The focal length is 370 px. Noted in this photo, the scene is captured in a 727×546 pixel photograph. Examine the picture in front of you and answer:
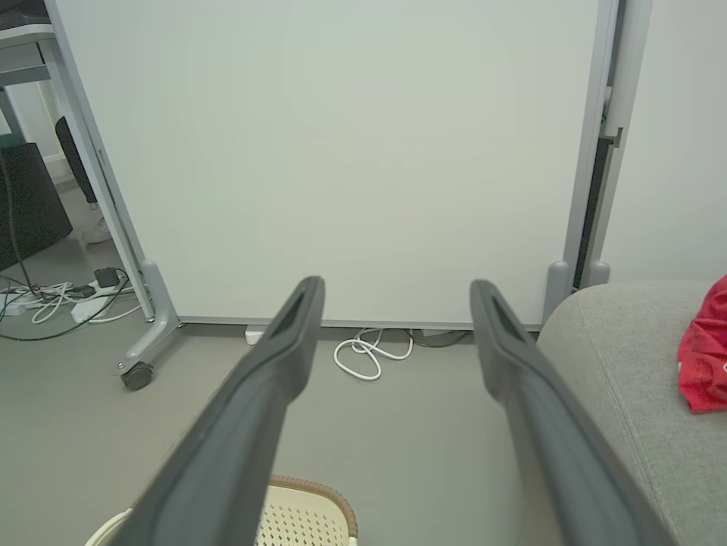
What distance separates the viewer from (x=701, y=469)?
0.730 feet

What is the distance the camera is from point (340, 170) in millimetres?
731

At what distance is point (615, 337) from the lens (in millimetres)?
358

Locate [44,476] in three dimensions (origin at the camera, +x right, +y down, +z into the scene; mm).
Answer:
(-588, 375, 708)

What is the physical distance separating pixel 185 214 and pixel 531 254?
0.751 meters

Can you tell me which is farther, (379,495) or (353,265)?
(353,265)

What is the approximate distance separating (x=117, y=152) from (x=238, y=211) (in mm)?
278

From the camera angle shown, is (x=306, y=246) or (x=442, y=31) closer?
(x=442, y=31)

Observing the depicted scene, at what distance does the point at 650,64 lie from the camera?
1.733 ft

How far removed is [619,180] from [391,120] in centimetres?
43.0

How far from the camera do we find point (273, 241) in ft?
2.761

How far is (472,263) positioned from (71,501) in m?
0.844

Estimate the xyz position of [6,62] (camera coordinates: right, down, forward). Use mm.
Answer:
(-860, -506, 913)

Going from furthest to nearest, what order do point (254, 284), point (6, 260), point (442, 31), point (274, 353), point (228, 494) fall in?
1. point (6, 260)
2. point (254, 284)
3. point (442, 31)
4. point (274, 353)
5. point (228, 494)

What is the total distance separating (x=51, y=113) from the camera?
2176 mm

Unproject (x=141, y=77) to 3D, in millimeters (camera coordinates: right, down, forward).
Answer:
(-420, -371, 729)

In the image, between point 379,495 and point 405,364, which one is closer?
point 379,495

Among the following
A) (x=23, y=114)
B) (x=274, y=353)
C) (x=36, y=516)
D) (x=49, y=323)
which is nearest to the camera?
(x=274, y=353)

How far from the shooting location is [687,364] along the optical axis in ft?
0.901

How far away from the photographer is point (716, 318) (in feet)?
0.897

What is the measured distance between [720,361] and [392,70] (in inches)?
23.73

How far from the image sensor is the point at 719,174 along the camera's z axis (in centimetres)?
57.1

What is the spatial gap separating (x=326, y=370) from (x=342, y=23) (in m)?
0.692
